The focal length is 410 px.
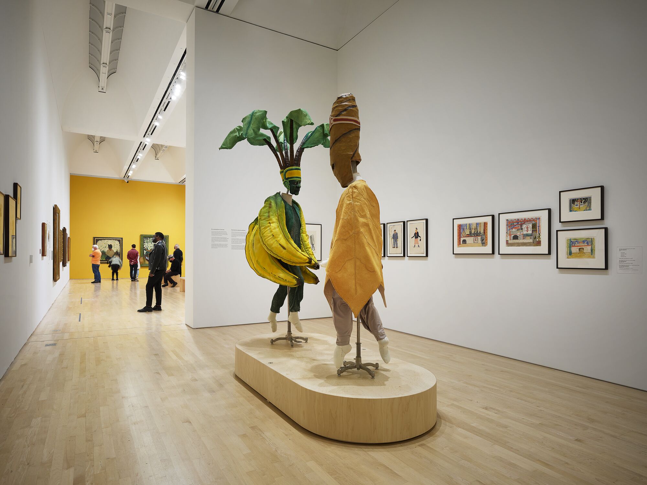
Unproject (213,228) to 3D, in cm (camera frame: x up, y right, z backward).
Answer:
(27, -205, -758)

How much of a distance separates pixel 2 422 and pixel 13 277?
7.63ft

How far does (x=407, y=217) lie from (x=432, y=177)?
87 cm

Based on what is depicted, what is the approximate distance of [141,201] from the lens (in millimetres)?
20953

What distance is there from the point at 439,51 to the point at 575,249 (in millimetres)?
3904

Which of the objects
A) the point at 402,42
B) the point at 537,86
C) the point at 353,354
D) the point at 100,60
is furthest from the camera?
the point at 100,60

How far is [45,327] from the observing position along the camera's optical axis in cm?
730

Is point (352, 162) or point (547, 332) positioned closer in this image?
point (352, 162)

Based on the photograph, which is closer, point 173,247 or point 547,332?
point 547,332

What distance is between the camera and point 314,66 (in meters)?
9.07

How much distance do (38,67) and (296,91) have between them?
4.62m

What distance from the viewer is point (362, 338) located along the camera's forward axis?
257 inches

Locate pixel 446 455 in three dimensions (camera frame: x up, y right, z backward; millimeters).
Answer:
(-1448, 835, -2781)

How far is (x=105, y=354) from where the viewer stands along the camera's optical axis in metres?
5.43

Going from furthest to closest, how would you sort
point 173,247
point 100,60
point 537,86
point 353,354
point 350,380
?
point 173,247 > point 100,60 > point 537,86 > point 353,354 > point 350,380

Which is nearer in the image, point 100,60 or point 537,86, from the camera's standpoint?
point 537,86

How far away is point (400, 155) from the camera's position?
7391 mm

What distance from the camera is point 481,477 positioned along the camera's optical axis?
250cm

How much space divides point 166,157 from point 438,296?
18230mm

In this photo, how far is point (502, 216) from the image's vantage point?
218 inches

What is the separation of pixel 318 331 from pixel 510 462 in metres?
4.58

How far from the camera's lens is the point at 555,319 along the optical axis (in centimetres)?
490

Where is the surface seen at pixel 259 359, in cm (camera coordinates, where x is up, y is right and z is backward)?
(-114, -62, -400)
